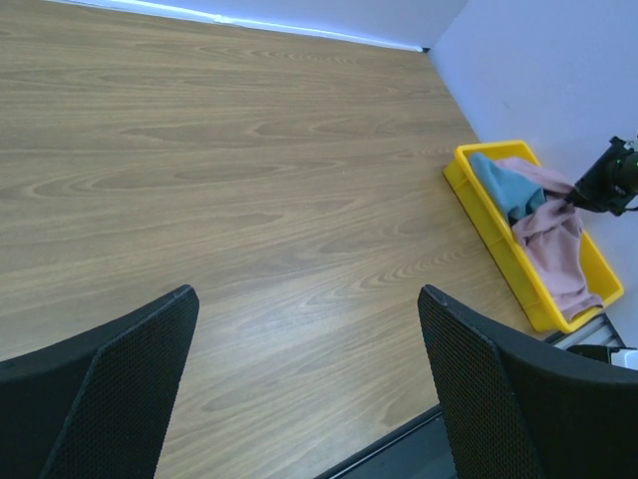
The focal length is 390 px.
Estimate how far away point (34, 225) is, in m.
0.406
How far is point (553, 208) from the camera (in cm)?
65.2
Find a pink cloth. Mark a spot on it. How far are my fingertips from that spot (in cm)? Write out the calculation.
Where the fingertips would meet: pixel (304, 293), depth: about 14.9 cm
Pink cloth: pixel (548, 234), depth: about 68.8 cm
Forward = object depth - fingertip depth = 68.8 - 14.9 = 53.9 cm
Right of the fingertips: about 41.0 cm
Down from the fingertips: about -3.7 cm
Straight-line distance = sqrt(forward^2 + right^2 + down^2) = sqrt(53.9^2 + 41.0^2 + (-3.7)^2) = 67.8 cm
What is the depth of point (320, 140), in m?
0.656
